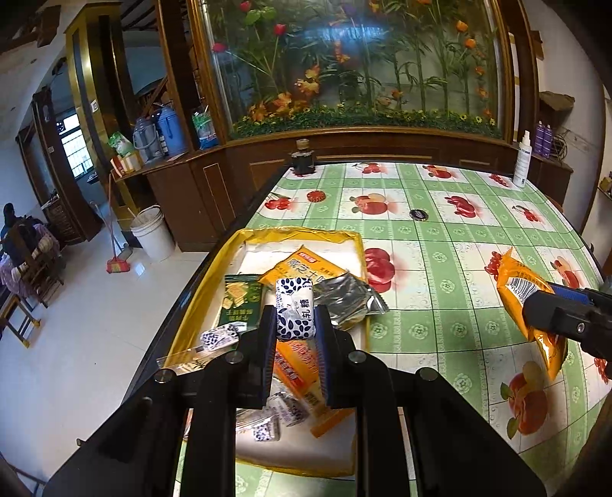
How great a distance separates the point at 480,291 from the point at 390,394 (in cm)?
28.7

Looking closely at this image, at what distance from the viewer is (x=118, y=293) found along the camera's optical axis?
1509 mm

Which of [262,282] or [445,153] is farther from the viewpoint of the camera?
[445,153]

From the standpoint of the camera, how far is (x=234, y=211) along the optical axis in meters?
1.595

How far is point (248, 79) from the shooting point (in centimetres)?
109.3

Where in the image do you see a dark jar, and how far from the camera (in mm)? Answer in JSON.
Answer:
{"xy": [303, 159], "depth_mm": 594}

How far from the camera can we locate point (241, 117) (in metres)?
1.269

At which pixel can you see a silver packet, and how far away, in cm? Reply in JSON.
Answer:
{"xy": [346, 300], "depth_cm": 20.5}

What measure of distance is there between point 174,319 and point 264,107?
1.293 metres

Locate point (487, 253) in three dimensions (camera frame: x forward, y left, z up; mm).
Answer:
(287, -312, -4)

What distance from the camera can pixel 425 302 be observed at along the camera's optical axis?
0.831 ft

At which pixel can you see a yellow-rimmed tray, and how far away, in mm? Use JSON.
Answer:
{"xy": [306, 234], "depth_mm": 343}

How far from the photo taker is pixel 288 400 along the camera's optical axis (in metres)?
0.153

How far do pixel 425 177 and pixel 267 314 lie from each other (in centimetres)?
57.9

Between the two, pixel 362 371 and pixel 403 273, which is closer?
pixel 362 371

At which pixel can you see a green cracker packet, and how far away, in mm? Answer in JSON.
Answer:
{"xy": [239, 302], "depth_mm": 263}

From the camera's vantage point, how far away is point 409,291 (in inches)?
10.70

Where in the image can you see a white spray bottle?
(523, 161)

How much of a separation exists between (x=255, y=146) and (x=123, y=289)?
151.4 centimetres

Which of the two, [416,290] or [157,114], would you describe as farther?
[157,114]

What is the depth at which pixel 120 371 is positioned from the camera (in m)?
0.972

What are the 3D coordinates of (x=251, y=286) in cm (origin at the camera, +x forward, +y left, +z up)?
(28.0, 5.2, -4.3)

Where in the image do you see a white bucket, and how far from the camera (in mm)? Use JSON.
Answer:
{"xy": [153, 233], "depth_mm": 1609}
